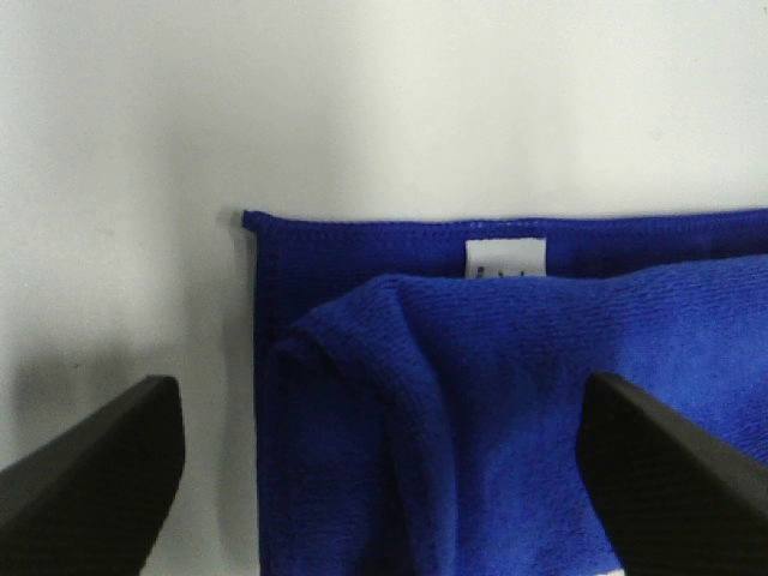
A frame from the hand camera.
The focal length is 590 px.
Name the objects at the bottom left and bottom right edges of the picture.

Gripper fingers

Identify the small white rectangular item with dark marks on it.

A fabric tag

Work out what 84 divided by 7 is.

12

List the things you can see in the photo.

Blue cloth with a white tag, black gripper fingers, pale surface

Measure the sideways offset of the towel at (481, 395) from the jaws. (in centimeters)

Maybe 2.2 centimeters to the right.

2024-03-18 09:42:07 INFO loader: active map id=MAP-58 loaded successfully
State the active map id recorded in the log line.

The active map id is MAP-58.

